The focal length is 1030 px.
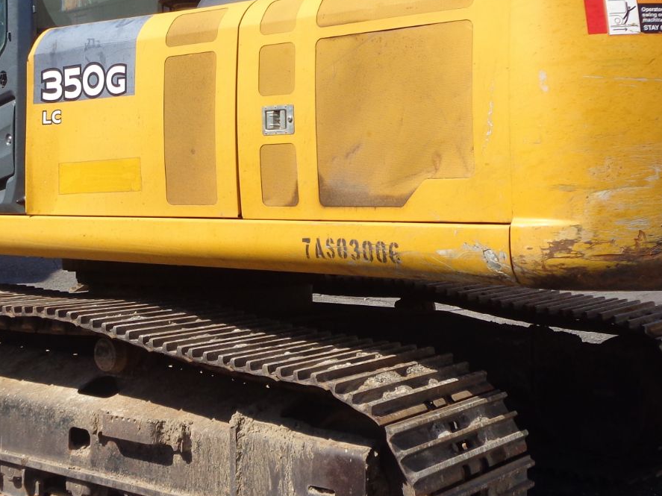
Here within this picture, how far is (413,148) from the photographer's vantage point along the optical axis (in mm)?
3601

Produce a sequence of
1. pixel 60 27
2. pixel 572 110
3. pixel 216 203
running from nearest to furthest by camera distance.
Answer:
pixel 572 110 → pixel 216 203 → pixel 60 27

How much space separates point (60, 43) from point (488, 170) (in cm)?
227

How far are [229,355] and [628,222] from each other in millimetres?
1530

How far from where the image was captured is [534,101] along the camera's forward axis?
332 cm

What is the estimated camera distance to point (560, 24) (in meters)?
3.30

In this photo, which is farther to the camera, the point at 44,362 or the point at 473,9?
the point at 44,362

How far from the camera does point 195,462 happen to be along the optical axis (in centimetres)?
427

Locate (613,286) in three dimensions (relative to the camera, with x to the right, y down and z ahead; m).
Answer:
(0.88, 0.11, 3.30)

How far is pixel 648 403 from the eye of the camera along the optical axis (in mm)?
5329

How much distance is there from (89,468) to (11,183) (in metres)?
1.38

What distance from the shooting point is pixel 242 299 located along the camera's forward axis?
5176 millimetres

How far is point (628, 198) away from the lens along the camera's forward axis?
3.27 metres

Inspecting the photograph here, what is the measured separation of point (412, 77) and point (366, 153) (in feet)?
1.06

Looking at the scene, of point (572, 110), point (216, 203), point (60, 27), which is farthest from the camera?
point (60, 27)

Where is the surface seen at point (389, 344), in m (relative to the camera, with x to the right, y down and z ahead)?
(0.23, 0.38, 4.20)

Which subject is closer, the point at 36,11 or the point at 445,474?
the point at 445,474

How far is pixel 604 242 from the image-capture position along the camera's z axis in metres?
3.26

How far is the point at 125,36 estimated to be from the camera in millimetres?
4457

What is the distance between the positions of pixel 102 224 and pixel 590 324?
2.42 metres

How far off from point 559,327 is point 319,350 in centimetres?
187

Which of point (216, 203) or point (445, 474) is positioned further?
point (216, 203)

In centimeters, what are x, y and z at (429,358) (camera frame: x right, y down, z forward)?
(38, 42, 409)
